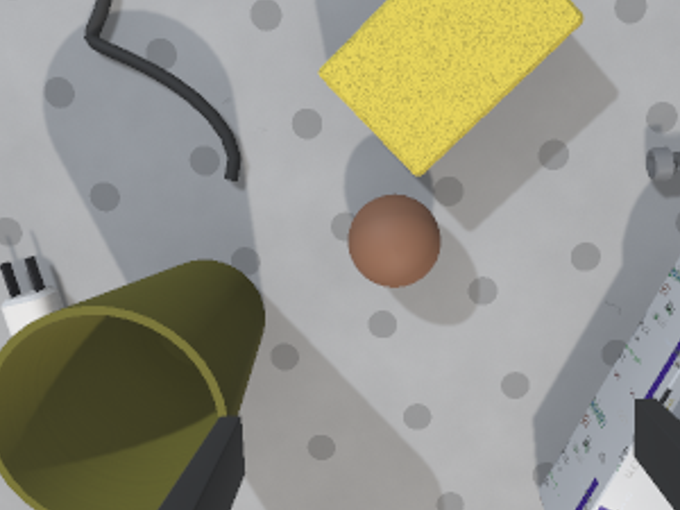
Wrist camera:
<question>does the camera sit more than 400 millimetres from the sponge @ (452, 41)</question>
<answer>no</answer>
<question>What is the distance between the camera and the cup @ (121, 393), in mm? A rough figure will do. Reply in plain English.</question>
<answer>I'd estimate 301 millimetres.</answer>
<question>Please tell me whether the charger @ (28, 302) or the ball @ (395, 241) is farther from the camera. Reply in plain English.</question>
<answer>the charger</answer>
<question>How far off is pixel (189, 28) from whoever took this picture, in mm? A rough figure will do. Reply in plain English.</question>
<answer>Its depth is about 304 millimetres.</answer>
